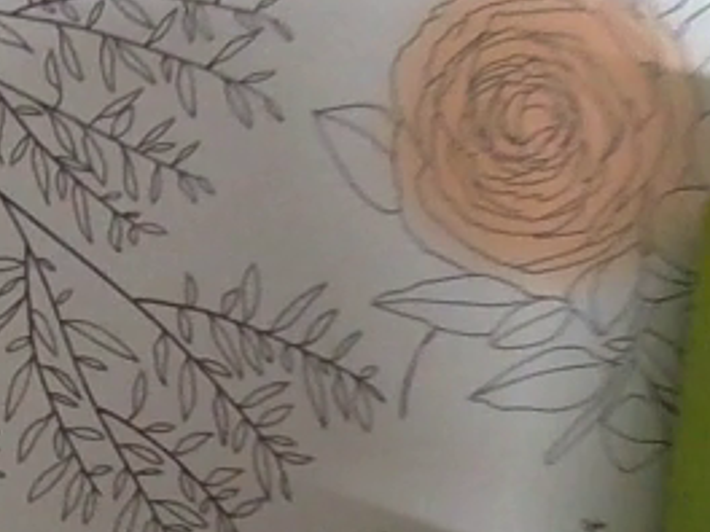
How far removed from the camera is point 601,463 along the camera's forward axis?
0.456 ft

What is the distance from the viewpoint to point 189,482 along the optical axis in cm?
12.8

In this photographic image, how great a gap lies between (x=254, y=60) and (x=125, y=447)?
0.051m

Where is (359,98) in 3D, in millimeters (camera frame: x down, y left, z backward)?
(-21, 0, -136)

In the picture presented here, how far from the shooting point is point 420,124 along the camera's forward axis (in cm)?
13.7

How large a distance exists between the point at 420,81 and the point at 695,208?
0.039 m

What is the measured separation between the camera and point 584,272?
14.0 cm

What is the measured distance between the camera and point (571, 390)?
0.139 meters

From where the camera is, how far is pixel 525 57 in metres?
0.141

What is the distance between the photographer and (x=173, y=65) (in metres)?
0.131

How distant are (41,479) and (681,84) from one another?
0.317 ft

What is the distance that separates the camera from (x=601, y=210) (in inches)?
5.56

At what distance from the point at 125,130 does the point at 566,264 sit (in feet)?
0.193

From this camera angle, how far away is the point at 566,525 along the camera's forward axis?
0.451ft

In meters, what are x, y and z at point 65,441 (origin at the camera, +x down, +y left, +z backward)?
(0.022, 0.036, -0.125)

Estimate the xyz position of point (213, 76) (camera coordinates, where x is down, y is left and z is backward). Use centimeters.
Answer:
(-2.4, 1.8, -13.2)

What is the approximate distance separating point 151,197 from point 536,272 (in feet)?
0.164

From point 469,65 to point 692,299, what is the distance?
0.042 meters
